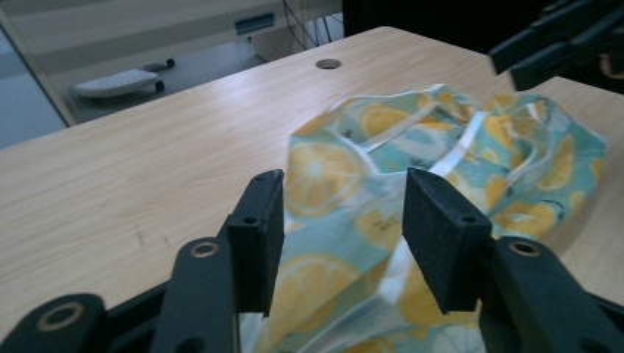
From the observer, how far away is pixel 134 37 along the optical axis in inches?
49.88

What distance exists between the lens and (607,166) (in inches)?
13.86

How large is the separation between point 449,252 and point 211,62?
2247 mm

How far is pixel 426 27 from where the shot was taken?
42.78 inches

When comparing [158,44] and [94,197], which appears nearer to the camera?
[94,197]

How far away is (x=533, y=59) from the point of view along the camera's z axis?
10.53 inches

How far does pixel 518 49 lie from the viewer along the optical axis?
291mm

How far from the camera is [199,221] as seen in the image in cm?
32.3

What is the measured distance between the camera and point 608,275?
0.859ft

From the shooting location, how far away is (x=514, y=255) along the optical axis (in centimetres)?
6.4

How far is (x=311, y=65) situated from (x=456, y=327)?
1.663ft

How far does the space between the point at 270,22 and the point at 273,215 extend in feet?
5.594

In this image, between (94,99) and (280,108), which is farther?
(94,99)

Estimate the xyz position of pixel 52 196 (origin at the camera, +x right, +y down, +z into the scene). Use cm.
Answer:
(-29.4, 2.2, 35.8)

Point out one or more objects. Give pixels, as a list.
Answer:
- cloth [442, 138]

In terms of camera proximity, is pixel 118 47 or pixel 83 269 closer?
pixel 83 269

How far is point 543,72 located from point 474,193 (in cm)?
14.6

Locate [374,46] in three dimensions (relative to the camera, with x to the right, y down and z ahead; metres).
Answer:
(0.129, -0.271, 0.662)
